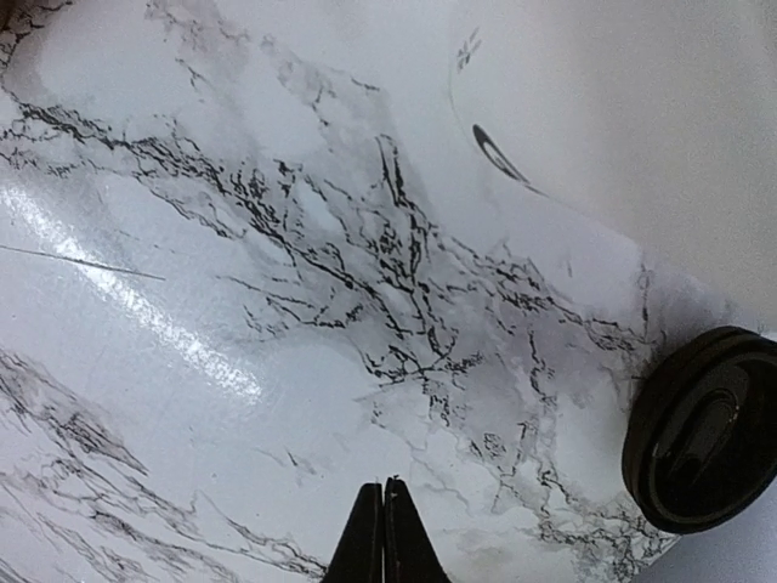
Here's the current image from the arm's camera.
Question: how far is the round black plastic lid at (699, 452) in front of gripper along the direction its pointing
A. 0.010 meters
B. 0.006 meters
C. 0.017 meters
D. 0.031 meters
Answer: D. 0.031 meters

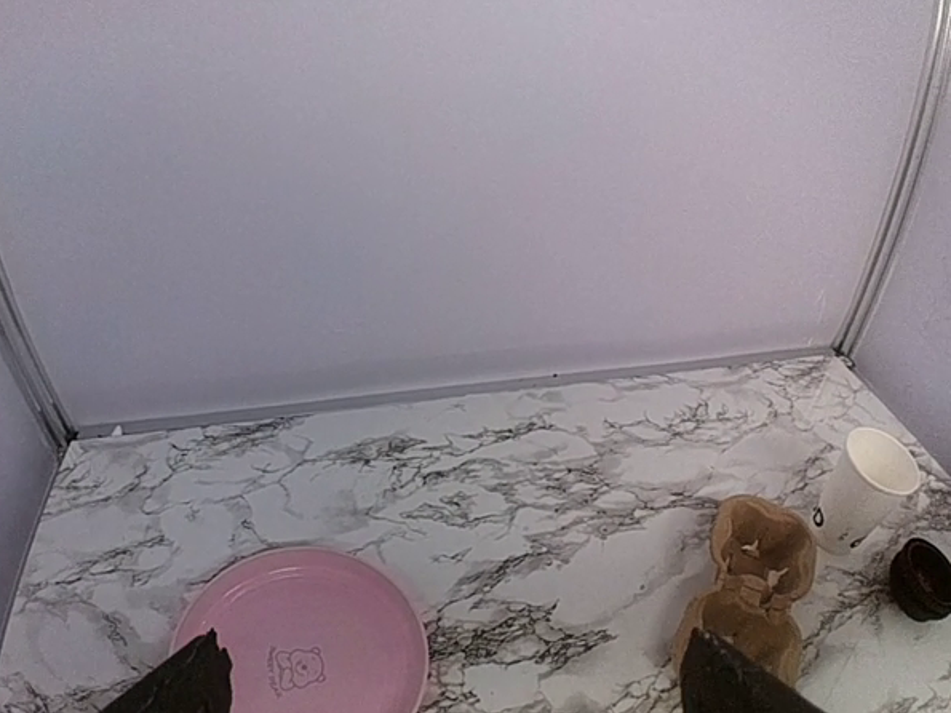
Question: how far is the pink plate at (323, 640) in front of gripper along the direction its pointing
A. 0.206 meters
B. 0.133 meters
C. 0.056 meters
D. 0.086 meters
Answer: A. 0.206 meters

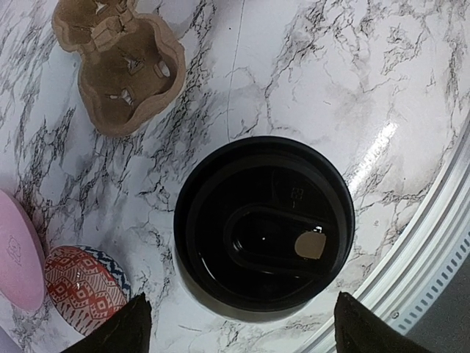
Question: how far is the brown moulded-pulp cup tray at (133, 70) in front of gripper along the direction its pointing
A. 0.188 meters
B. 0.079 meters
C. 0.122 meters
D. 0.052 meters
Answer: A. 0.188 meters

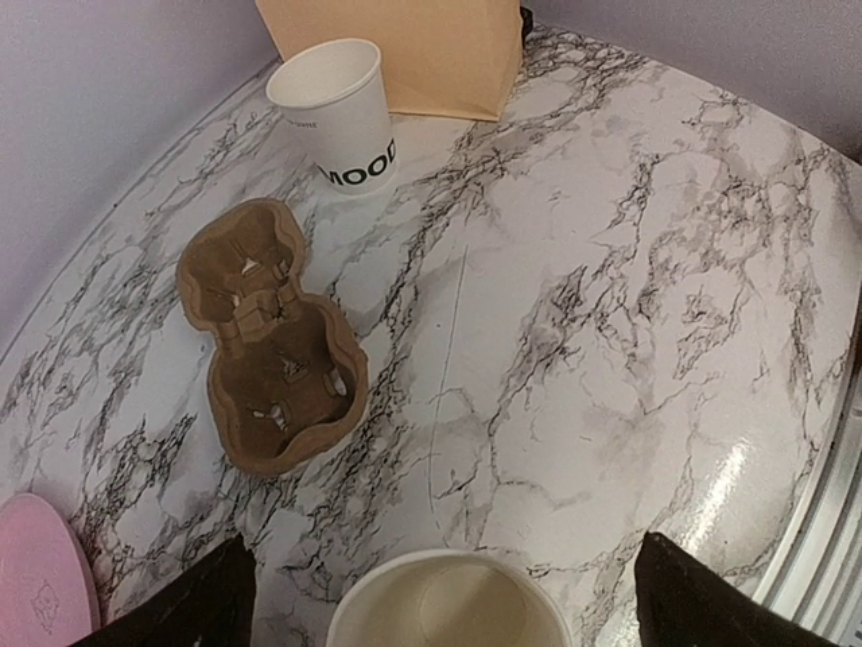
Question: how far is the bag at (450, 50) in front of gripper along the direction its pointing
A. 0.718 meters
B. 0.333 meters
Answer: B. 0.333 meters

